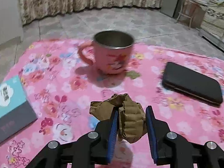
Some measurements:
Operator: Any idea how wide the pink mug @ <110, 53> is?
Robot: 7.5 cm
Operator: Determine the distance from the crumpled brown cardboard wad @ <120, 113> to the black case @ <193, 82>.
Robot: 21.9 cm
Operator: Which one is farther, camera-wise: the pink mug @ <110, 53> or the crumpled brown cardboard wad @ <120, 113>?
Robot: the pink mug
